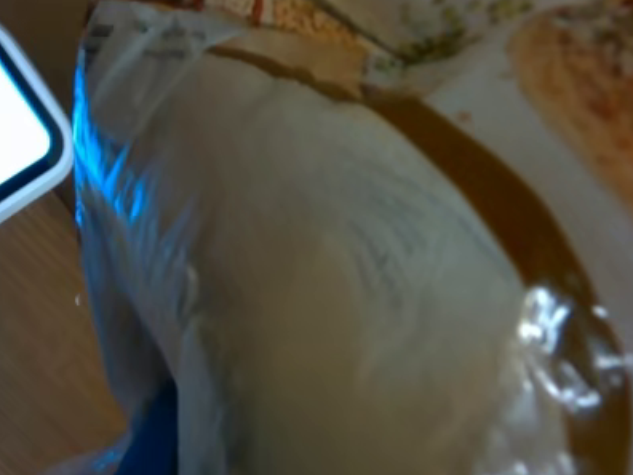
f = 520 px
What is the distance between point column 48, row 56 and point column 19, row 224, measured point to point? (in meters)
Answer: 0.098 m.
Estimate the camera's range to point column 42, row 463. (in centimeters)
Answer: 26.2 cm.
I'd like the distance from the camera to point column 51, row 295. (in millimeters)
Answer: 290 mm.
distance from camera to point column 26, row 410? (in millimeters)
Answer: 261 mm.
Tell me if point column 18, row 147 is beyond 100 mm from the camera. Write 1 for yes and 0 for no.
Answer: 1
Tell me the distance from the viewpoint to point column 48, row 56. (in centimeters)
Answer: 26.8 cm.
